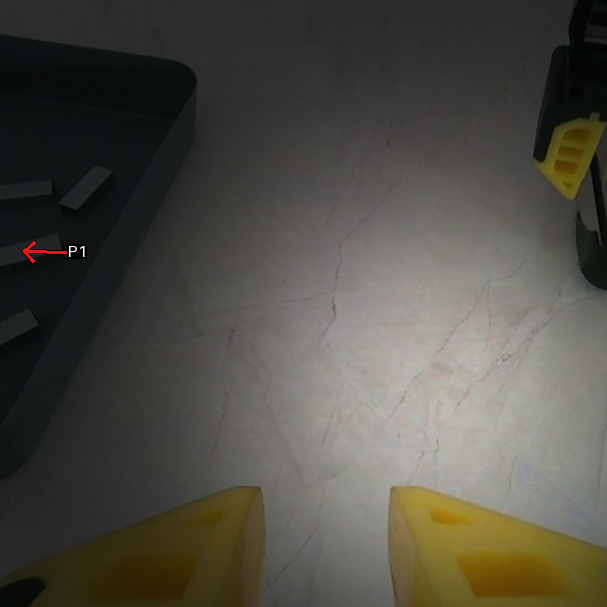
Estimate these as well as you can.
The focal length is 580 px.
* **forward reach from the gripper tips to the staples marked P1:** 22.0 cm
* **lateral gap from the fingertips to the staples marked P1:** left: 15.9 cm
